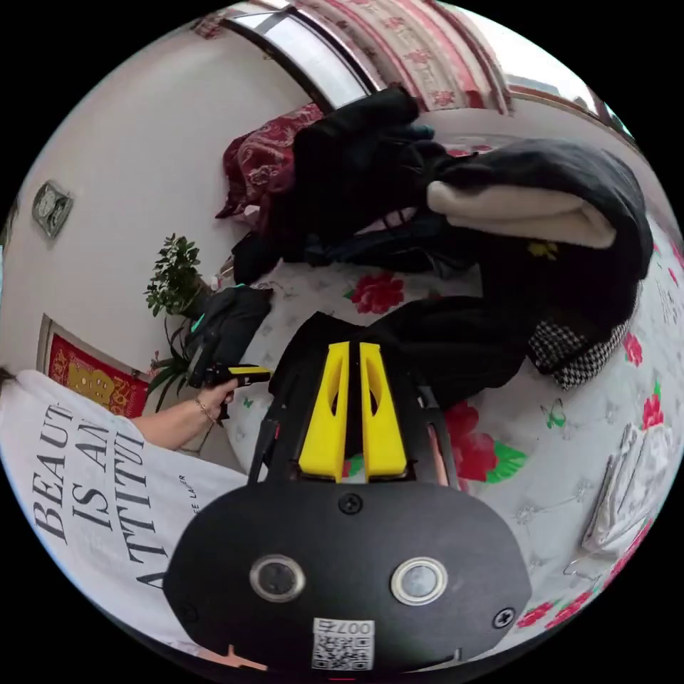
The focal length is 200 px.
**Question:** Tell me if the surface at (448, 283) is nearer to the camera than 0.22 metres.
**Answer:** No.

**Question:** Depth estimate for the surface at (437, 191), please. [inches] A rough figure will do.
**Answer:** Approximately 9 inches.

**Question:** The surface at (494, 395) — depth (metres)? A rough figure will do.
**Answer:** Approximately 0.29 metres.

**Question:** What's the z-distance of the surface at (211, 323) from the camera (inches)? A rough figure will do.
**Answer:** Approximately 27 inches.

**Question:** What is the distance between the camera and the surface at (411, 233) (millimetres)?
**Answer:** Approximately 361 millimetres.

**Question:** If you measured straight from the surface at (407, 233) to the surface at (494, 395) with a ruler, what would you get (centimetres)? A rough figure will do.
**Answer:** Approximately 36 centimetres.

